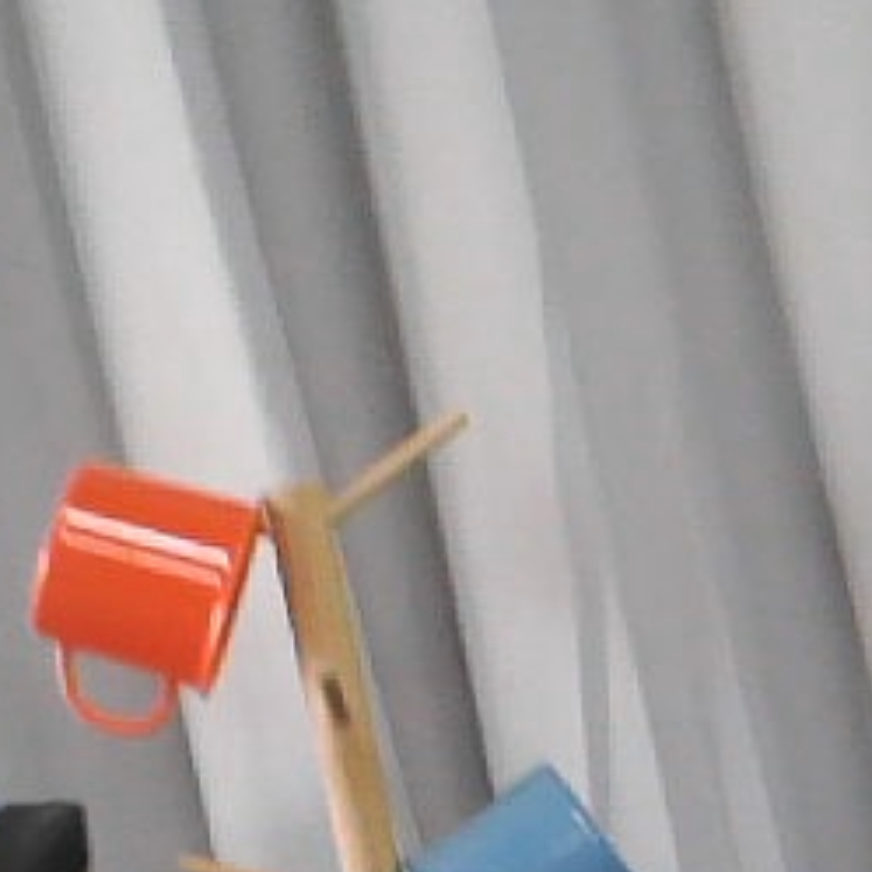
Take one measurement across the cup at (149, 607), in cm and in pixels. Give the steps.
Real size ≈ 7.1 cm
Opposite edges: (38, 574), (229, 631)
Size in the image = √((229 - 38)² + (631 - 574)²) = 199 px
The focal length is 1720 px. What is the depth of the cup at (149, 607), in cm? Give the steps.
Depth = focal length × real size / size in the image = 1720 × 7.1 / 199 = 61.4 cm
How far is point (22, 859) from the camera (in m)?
0.102
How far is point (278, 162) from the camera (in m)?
0.789
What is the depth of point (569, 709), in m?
0.798
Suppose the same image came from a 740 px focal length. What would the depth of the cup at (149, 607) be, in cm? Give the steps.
Depth = focal length × real size / size in the image = 740 × 7.1 / 199 = 26.4 cm
